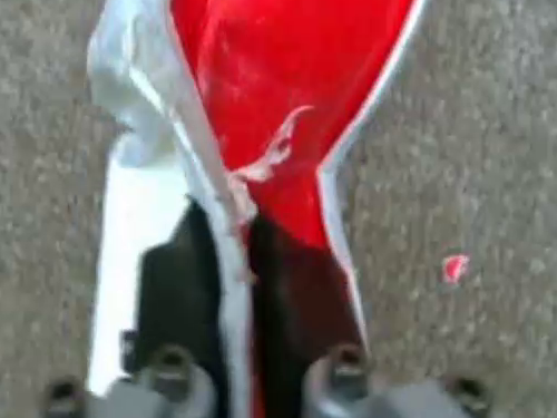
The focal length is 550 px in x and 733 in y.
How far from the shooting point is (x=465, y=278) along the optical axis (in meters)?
0.154

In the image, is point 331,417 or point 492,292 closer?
point 331,417

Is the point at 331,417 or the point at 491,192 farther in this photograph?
the point at 491,192

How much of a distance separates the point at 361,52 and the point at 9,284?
0.330 ft

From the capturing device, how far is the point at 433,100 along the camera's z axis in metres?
0.160

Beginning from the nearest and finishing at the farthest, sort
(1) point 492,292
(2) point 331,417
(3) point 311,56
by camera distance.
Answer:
(2) point 331,417 < (3) point 311,56 < (1) point 492,292

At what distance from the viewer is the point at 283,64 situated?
0.131 meters

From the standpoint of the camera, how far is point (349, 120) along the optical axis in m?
0.144

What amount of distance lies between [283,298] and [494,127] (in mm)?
84

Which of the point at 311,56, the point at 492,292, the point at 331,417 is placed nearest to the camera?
the point at 331,417

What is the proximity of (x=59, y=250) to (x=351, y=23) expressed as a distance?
0.085 m

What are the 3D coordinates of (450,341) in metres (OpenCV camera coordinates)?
(0.044, 0.026, 0.152)

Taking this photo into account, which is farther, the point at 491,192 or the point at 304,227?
the point at 491,192

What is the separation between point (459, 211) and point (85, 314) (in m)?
0.102

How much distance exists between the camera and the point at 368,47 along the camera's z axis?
0.453ft

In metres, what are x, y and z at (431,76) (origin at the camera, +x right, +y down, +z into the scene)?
(0.041, -0.027, 0.161)

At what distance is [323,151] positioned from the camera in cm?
14.2

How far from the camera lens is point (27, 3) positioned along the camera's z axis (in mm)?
146

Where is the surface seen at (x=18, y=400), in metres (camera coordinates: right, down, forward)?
(-0.068, 0.038, 0.133)

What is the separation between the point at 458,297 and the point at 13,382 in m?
0.118

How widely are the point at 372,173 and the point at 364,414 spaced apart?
7.5 cm

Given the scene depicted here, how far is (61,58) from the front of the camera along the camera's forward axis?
0.479 feet

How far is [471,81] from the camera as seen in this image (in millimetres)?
162
